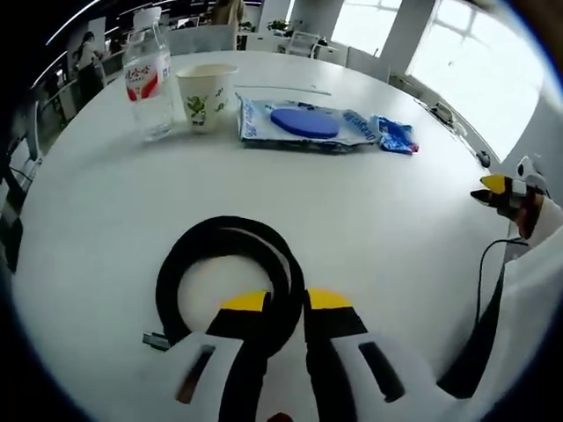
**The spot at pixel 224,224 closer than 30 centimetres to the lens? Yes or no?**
Yes

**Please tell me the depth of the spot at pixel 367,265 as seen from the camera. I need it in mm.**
151 millimetres

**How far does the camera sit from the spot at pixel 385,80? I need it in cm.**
107.5 centimetres

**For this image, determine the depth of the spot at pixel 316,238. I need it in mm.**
156 millimetres

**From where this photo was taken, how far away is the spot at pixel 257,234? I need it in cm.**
14.0 centimetres

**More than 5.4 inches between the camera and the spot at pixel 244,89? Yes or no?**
Yes

